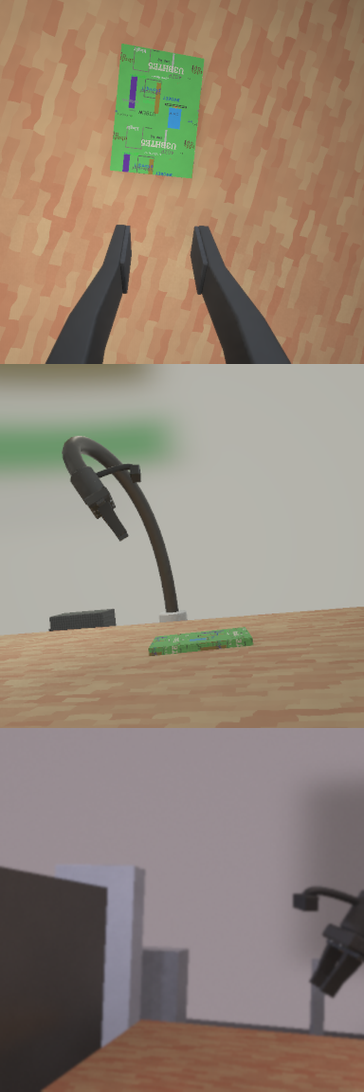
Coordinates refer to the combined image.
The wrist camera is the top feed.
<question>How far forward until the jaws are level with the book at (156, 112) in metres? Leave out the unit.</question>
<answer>0.267</answer>
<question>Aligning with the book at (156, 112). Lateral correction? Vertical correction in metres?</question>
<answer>left 0.000 / up 0.015</answer>
